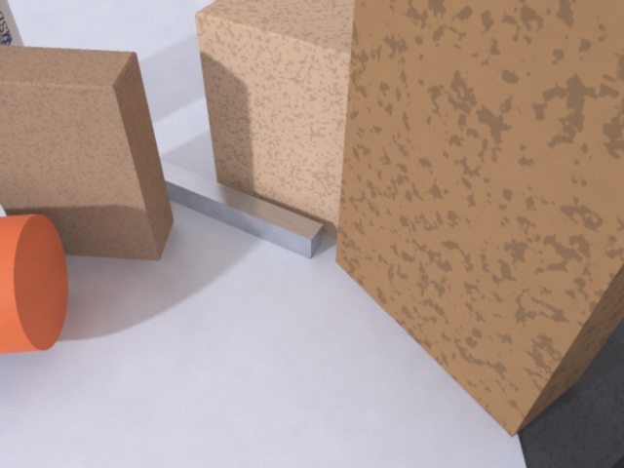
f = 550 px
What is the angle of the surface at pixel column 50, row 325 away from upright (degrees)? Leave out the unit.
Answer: 0
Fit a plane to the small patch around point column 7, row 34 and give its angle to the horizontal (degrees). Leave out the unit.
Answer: 90
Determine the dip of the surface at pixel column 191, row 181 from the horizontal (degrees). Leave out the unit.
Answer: 0
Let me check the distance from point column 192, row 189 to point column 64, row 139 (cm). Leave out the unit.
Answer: 7
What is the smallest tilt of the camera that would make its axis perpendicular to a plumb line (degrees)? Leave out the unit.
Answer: 46
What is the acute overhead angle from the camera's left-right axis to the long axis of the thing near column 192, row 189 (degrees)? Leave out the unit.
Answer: 29
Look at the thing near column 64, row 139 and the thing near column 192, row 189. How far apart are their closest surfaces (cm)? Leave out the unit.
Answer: 1
